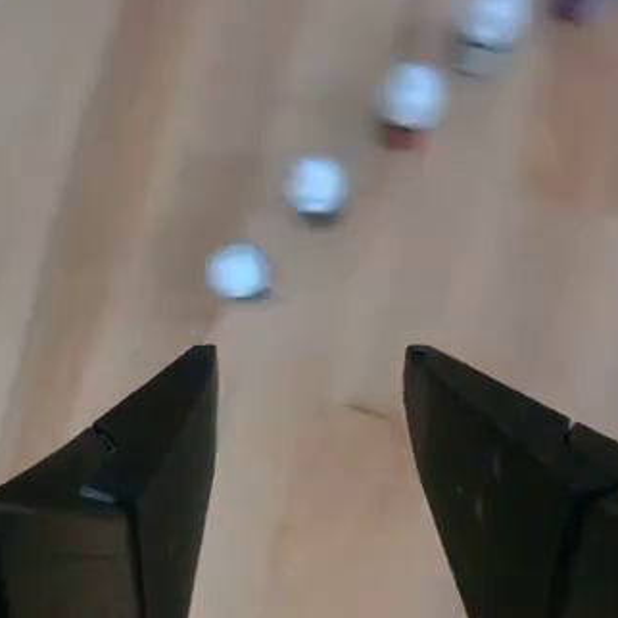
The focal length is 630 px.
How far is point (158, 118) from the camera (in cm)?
25.2
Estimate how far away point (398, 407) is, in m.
0.23
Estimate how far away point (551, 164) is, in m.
0.23
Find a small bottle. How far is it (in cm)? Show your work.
Pixel: (494, 20)
Edges: (464, 10), (517, 41)
Apparent size = sqrt((517 - 464)^2 + (41 - 10)^2) = 61 px
Real size ≈ 2.1 cm
Distance from the camera = focal length * real size / apparent size = 630 * 2.1 / 61 = 21.7 cm
